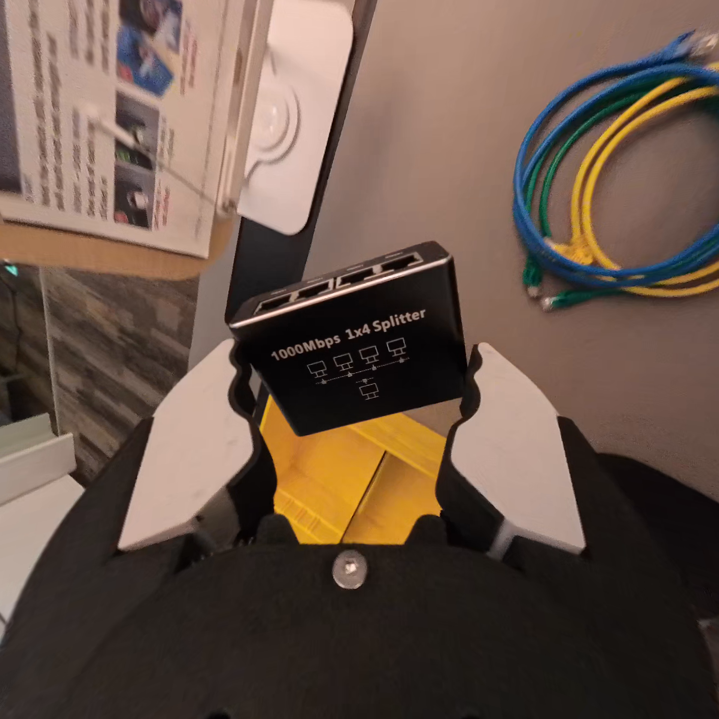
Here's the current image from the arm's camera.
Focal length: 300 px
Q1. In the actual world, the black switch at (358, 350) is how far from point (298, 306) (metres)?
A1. 0.028 m

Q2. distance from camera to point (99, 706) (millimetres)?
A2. 38 mm

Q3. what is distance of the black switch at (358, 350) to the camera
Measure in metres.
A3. 0.116 m

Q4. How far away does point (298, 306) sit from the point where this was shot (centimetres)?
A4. 10.6 cm

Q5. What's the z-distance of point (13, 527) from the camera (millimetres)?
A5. 2168 mm

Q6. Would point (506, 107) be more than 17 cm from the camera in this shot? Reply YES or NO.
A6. YES

